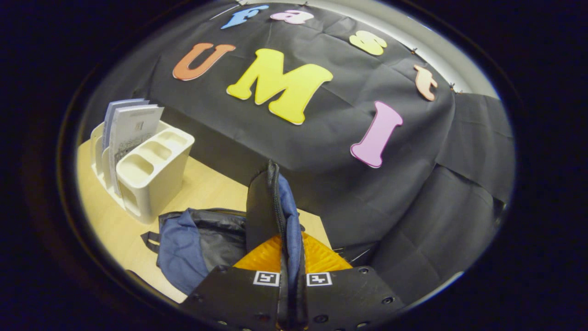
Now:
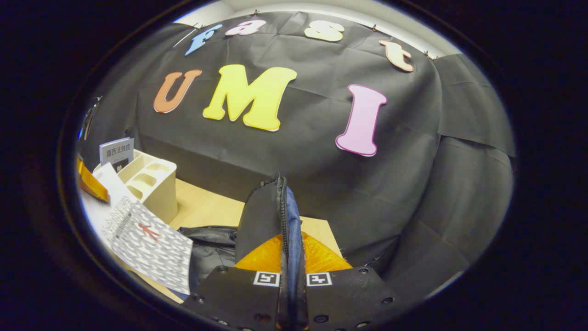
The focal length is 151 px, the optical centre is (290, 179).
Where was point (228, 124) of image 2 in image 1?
[252, 107]
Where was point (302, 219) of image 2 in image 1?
[298, 215]
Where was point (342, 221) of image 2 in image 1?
[333, 220]
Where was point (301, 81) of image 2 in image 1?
[334, 84]
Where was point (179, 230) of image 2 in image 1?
[187, 211]
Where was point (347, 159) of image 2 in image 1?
[355, 166]
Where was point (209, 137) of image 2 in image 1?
[228, 115]
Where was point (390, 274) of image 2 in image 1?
hidden
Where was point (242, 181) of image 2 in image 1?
[251, 166]
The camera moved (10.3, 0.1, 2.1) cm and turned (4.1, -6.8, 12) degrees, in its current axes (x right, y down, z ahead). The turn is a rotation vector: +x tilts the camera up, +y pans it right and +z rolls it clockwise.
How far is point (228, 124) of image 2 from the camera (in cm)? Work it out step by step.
Match in image 1: (252, 107)
Lens distortion: too large to triangulate
Depth ≈ 53.5 cm
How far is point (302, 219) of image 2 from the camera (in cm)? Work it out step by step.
Match in image 1: (298, 215)
Lens distortion: too large to triangulate
Depth ≈ 63.4 cm
